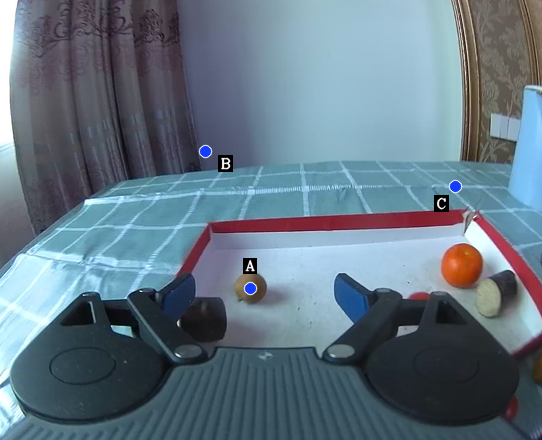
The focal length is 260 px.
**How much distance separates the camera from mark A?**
205 mm from the camera.

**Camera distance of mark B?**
Depth: 1252 mm.

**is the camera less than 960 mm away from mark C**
Yep.

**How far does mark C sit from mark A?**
It comes to 429 mm.

